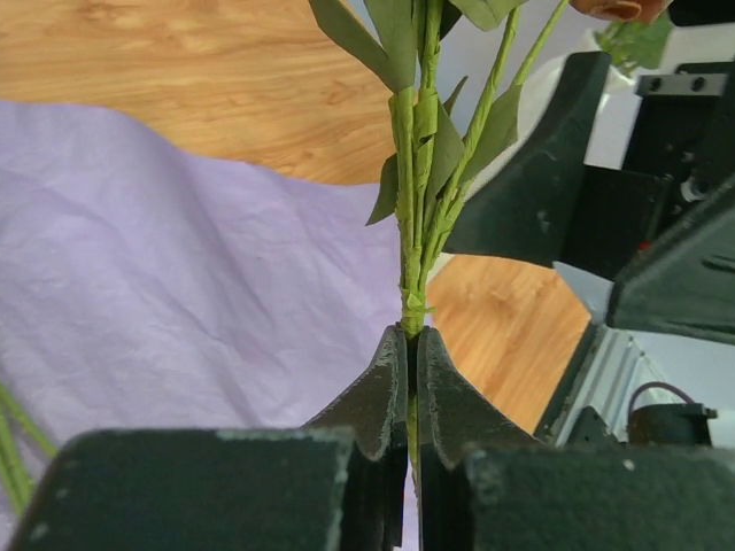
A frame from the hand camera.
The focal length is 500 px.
How far away from the viewer does pixel [257, 359] sit? [centimetres] Roughly is fine. Write numbers in words.
=> Thirty-six centimetres
depth of pixel [52, 164]
[centimetres] Roughly is fine. Write numbers in words.
=> Thirty-five centimetres
How far into the scene is pixel [559, 428], counting from the camera? [centimetres] Roughly is fine. Write numbers in words.
=> Fifty-two centimetres
the depth at pixel [456, 156]? [centimetres] Roughly is fine. Write numbers in words.
=> Thirteen centimetres
